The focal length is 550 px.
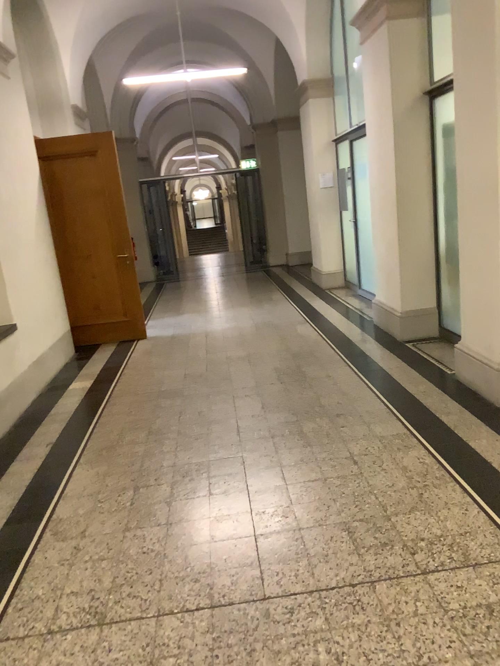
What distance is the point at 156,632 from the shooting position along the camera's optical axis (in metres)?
1.96

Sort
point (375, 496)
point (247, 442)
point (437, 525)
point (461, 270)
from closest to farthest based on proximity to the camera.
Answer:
point (437, 525) → point (375, 496) → point (247, 442) → point (461, 270)

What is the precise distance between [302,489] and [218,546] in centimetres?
57

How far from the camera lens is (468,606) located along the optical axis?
192 centimetres

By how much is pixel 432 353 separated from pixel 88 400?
2842 mm

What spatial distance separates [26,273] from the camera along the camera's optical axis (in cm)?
482

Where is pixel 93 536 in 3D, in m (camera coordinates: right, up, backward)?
(-0.73, -0.96, -2.58)

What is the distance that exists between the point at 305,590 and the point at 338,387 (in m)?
2.24

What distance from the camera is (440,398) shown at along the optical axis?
376 cm

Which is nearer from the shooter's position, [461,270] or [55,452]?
[55,452]

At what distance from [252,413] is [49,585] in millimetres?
1864

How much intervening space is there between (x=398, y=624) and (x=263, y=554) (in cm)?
64

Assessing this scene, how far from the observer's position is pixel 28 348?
4.68 metres

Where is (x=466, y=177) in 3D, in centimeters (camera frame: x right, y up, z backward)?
(139, 100, -359)

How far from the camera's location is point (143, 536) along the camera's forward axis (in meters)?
2.54

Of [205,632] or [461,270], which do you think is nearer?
[205,632]

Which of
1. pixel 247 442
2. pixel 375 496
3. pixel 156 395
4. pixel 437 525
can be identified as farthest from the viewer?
pixel 156 395

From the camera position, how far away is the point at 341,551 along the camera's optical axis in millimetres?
2273

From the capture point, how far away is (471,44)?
10.8 ft

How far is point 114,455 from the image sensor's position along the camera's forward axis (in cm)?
342

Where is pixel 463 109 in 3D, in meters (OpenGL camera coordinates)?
(1.34, 1.40, -3.48)

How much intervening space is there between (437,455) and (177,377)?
8.31 feet
